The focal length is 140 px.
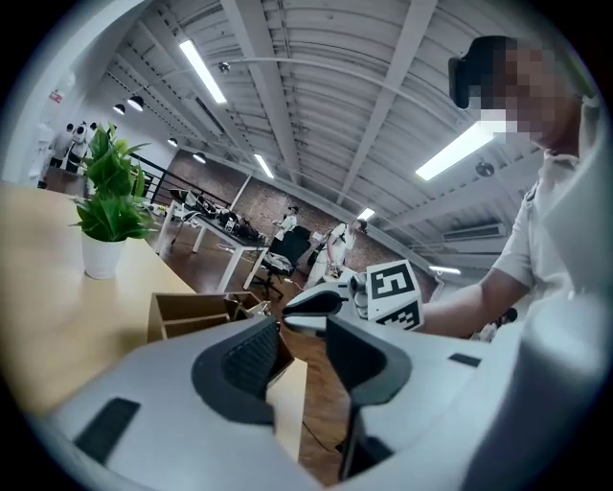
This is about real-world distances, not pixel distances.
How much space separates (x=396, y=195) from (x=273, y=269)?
9.600 feet

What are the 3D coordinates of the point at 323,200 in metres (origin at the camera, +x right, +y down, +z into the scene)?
(0.597, -1.403, 4.549)

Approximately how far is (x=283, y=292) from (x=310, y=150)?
303.5cm

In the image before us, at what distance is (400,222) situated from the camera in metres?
3.154

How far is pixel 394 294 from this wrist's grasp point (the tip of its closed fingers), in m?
0.102

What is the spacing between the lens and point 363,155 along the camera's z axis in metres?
1.963

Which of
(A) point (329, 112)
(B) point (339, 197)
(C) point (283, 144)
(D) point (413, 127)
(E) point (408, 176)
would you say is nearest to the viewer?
(D) point (413, 127)

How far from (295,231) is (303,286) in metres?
1.519

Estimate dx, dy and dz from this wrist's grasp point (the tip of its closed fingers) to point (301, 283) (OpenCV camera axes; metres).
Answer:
(-0.095, 0.904, 3.348)

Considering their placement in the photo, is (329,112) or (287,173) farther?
(287,173)

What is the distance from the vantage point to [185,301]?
0.175 m

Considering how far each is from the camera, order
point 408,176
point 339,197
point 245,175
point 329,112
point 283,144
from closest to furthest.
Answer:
point 329,112
point 408,176
point 283,144
point 339,197
point 245,175

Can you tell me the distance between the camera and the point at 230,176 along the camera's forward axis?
15.364 ft

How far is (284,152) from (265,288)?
275.0cm

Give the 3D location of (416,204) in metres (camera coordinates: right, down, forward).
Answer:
(2.370, -0.841, 2.583)

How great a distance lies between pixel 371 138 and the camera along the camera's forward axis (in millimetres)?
1560

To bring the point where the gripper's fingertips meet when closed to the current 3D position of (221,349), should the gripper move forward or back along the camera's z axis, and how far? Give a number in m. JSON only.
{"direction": "back", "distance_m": 0.047}

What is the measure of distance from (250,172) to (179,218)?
2.865m

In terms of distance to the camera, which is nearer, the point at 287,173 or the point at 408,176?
the point at 408,176

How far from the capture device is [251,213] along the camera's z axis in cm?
475.0

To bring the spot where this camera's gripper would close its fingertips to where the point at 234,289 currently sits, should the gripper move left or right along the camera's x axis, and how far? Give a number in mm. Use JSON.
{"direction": "left", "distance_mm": 939}

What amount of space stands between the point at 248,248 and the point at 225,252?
187.2cm

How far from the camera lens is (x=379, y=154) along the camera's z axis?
2015mm

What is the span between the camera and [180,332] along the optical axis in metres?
0.134

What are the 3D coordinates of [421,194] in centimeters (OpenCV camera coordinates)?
(219.1, -93.7, 219.8)

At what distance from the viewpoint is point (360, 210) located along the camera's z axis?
4.205 m
